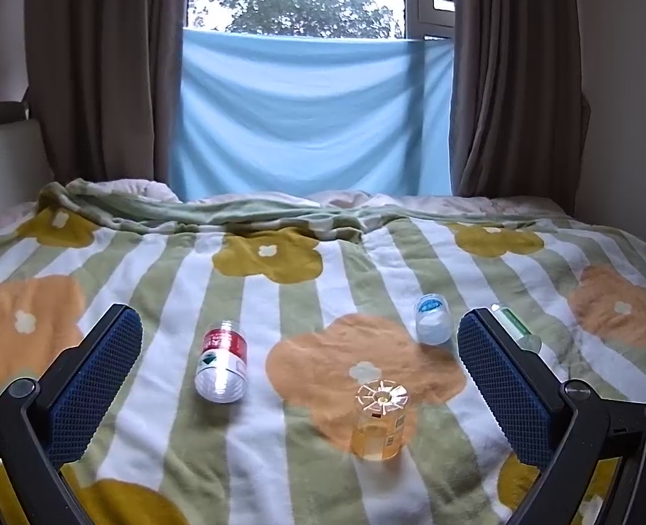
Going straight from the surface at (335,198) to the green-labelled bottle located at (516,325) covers 765 millimeters.
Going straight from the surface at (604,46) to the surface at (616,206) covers 600 millimeters.
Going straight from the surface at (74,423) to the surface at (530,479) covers 450 millimeters.
